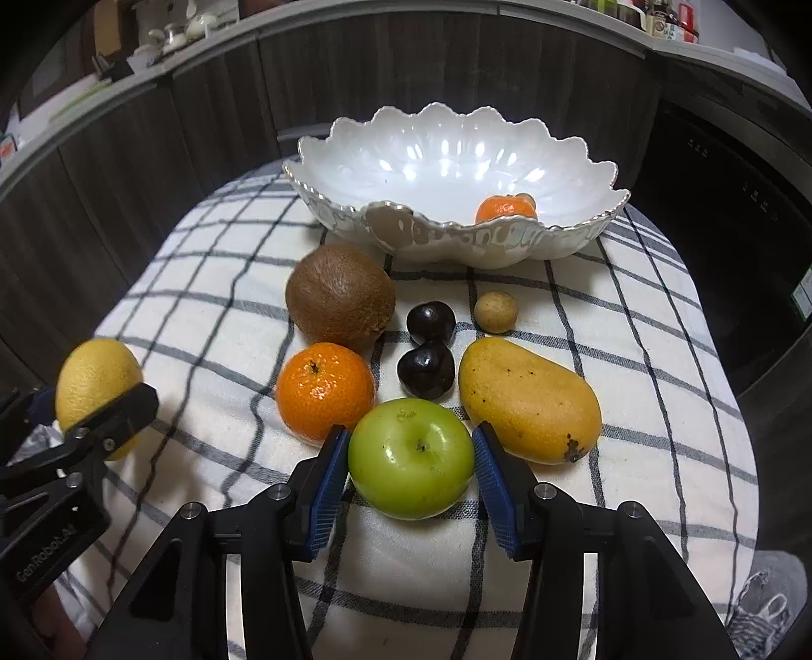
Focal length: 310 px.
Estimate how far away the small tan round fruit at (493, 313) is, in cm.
18.6
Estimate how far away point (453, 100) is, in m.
0.566
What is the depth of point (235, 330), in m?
0.190
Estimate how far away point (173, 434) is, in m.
0.143
